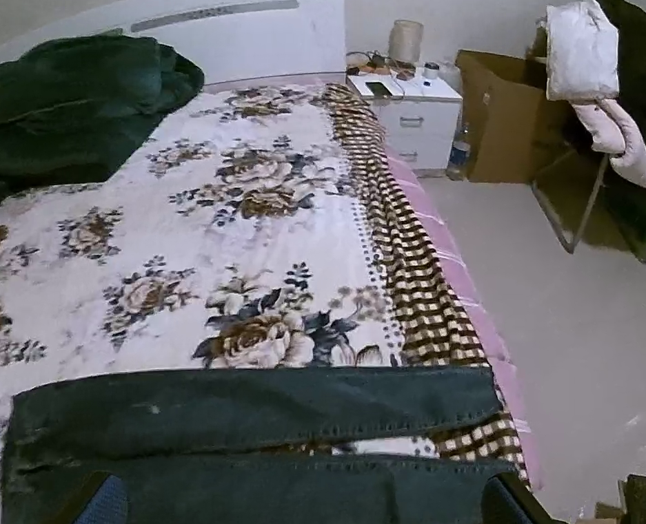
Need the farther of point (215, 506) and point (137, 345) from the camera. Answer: point (137, 345)
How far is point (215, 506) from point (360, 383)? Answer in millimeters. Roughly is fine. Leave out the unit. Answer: 317
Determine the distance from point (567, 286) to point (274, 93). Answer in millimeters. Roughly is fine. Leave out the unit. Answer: 1448
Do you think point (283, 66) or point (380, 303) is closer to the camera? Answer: point (380, 303)
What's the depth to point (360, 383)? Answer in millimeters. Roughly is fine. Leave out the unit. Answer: 696
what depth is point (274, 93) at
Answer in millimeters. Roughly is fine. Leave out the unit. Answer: 1616
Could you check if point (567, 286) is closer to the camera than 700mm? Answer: no
